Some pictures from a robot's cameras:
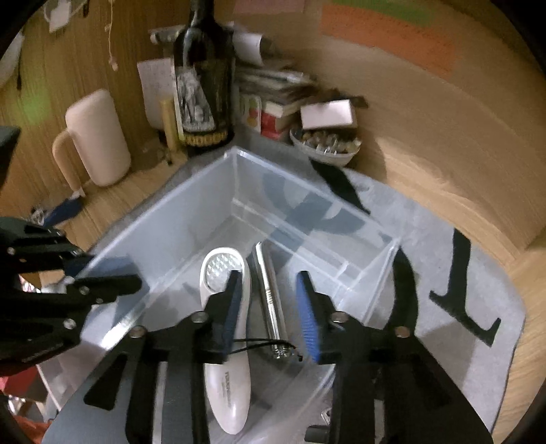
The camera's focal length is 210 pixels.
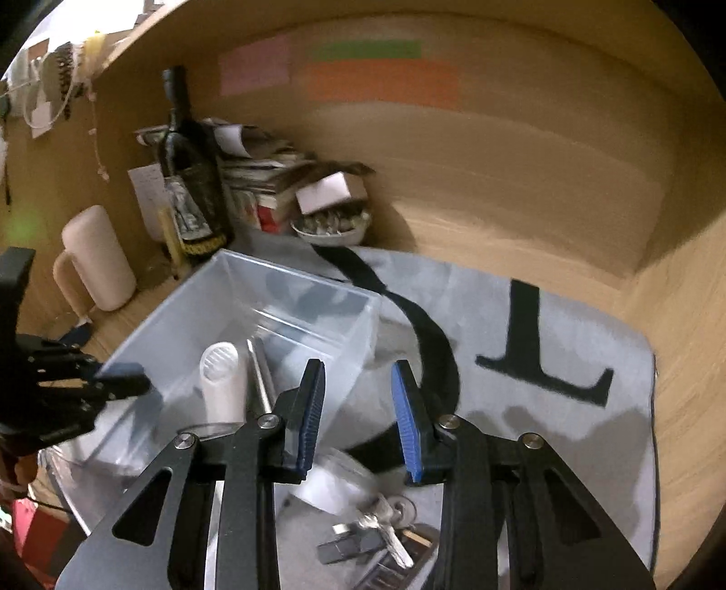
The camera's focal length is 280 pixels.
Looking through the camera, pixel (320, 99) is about 32 cm away.
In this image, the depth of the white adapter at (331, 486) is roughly 14 cm.
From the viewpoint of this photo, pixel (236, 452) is 6 cm away.
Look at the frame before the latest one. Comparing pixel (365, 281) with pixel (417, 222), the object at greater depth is pixel (417, 222).
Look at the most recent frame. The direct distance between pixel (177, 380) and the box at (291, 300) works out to 14 cm.
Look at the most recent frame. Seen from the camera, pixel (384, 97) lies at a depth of 29 cm.
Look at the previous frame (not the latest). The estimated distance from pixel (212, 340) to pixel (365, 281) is 13 cm.
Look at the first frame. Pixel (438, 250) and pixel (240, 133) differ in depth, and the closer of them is pixel (438, 250).
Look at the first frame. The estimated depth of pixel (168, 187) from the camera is 25 cm.
